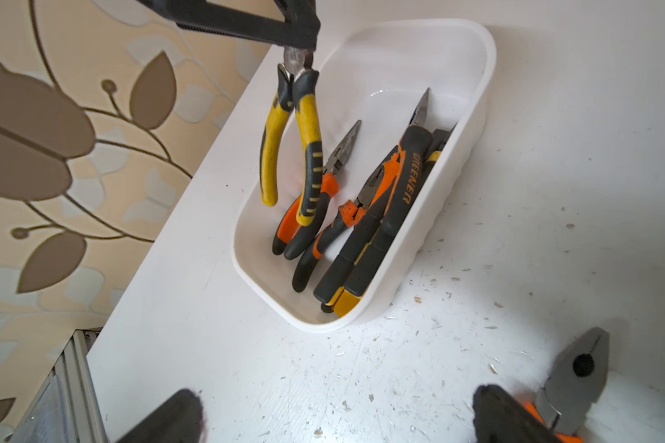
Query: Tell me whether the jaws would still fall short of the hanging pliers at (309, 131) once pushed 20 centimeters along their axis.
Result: no
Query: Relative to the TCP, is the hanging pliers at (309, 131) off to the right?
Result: no
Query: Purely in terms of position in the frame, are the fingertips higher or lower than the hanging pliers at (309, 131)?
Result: lower
